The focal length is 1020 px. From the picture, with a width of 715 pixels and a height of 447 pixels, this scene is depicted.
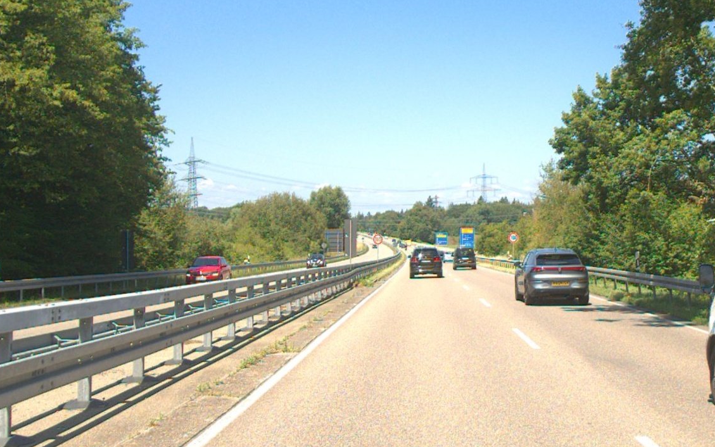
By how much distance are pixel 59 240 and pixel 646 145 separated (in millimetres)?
27383

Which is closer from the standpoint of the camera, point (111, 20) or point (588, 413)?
point (588, 413)

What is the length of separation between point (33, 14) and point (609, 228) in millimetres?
27018

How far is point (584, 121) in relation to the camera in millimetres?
51125

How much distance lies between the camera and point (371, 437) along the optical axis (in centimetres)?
837

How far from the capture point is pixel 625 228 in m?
50.0

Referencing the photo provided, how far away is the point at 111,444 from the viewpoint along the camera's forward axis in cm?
818

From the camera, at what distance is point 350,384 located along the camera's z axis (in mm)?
11819

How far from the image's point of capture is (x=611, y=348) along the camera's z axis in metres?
15.8

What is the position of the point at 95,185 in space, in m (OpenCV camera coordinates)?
(-11.36, -1.57, 45.90)

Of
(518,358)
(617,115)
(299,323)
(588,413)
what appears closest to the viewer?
(588,413)

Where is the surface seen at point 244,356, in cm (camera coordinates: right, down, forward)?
(-163, 185, 1502)

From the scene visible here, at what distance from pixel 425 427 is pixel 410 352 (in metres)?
6.63

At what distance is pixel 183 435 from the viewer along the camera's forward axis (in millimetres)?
8624

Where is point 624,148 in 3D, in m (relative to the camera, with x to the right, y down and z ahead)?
(12.33, -3.32, 46.52)

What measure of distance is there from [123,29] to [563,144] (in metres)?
24.2

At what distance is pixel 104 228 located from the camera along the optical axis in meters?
52.8

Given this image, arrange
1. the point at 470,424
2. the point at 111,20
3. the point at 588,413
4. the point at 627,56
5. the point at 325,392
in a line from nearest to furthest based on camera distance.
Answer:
the point at 470,424 → the point at 588,413 → the point at 325,392 → the point at 627,56 → the point at 111,20

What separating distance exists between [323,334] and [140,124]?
26373 mm

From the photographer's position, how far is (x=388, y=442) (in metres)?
8.26

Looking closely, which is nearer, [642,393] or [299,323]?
[642,393]

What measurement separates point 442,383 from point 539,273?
15.7m

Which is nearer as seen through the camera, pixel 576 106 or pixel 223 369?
pixel 223 369
